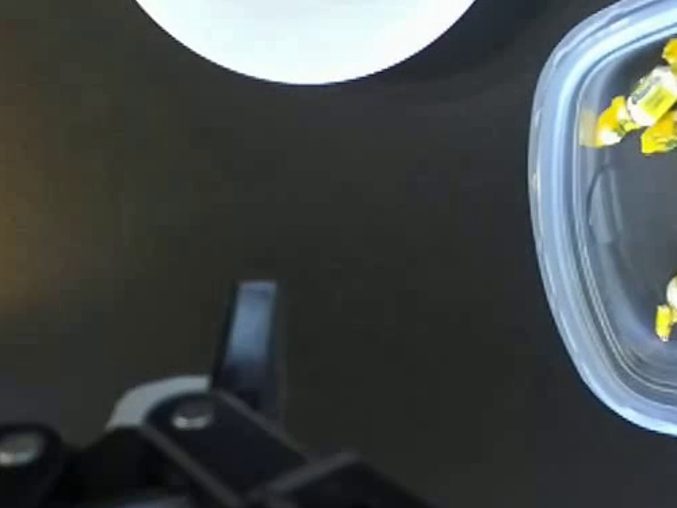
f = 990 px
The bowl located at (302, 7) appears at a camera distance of forty centimetres.
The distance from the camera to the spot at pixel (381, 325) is forty-six centimetres.
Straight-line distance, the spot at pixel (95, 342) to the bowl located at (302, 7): twenty-two centimetres.
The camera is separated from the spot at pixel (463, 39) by forty-one centimetres.
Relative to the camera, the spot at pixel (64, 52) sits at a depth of forty-seven centimetres.
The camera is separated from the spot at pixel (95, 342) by fifty-two centimetres.
